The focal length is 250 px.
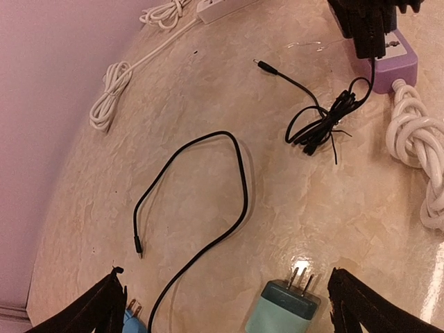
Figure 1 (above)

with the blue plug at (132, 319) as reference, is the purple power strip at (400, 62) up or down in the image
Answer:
up
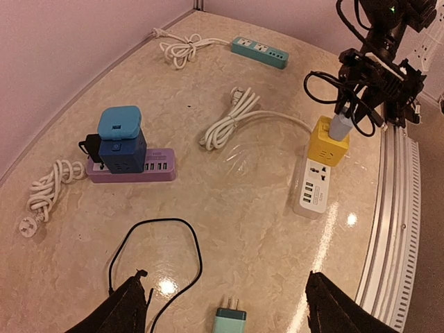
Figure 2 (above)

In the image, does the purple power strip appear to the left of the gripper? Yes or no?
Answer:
yes
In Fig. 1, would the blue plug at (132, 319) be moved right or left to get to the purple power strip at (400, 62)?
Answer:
right
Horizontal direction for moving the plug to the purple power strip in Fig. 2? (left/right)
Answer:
left
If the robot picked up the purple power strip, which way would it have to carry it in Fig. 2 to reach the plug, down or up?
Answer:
down
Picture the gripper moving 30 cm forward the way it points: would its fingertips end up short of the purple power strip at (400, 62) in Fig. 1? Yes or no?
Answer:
no
